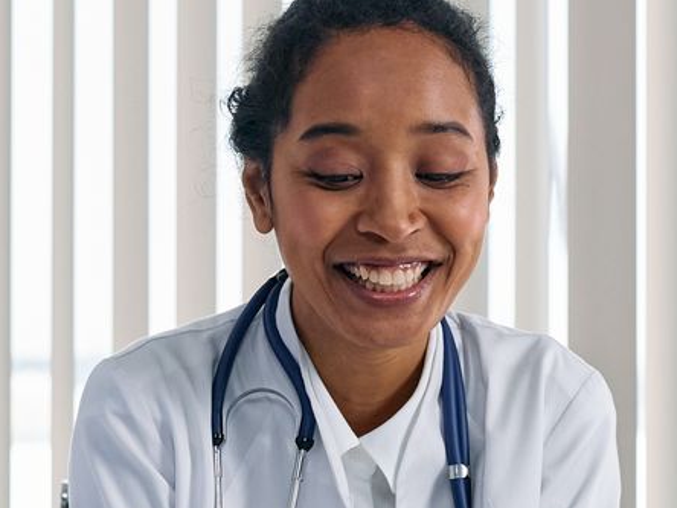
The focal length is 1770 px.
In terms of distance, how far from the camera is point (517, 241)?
110 inches

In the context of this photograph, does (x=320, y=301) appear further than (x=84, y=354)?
No

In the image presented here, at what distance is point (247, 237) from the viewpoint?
2863mm

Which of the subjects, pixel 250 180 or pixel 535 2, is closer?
pixel 250 180

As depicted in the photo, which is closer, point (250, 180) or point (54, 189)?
point (250, 180)

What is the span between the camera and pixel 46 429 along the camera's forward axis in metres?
2.92

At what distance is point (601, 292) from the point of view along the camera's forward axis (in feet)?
9.12

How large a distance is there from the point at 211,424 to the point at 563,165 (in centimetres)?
117

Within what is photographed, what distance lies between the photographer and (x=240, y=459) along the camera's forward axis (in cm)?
178

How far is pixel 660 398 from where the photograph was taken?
2.75 m

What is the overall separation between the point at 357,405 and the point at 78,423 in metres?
0.28

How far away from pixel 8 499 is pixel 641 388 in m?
1.02

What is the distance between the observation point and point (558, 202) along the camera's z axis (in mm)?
2795

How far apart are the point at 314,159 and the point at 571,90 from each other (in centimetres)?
109

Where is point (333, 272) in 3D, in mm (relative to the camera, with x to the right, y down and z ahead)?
(-4, 18, 1767)

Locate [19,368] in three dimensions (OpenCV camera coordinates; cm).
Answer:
(-50, 18, 292)

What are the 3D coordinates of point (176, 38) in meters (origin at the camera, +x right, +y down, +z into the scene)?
(-0.25, -0.34, 2.89)

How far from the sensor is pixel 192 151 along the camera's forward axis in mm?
2874

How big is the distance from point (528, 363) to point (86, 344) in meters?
1.19

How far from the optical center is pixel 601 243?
2.77 m

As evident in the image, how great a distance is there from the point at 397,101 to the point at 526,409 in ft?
1.12
